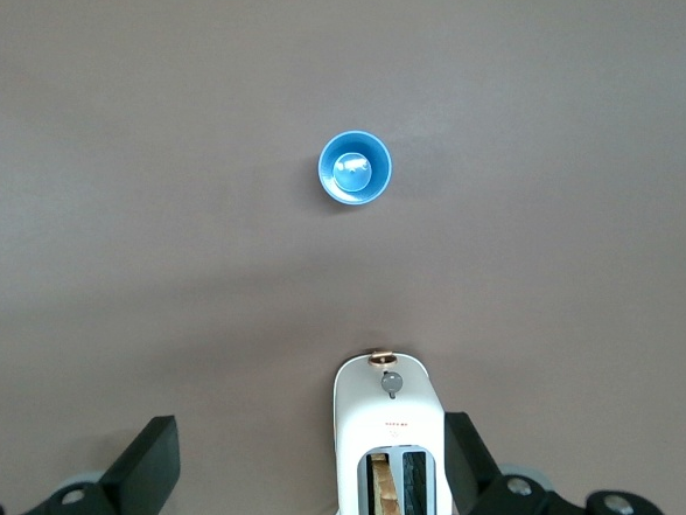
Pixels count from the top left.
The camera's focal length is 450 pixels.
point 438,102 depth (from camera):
60.0 cm
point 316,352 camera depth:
65.3 cm
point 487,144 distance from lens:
60.7 cm
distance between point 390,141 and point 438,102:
8.1 cm
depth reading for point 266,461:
68.1 cm
